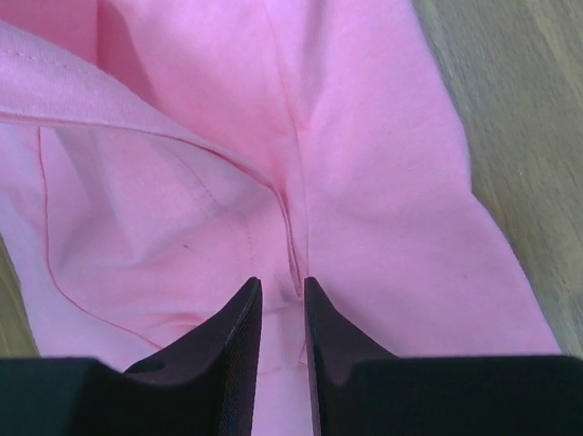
How far are the pincers' tips from the shirt at 358,145 in centimeters? Return JSON.
Answer: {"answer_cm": 6.2}
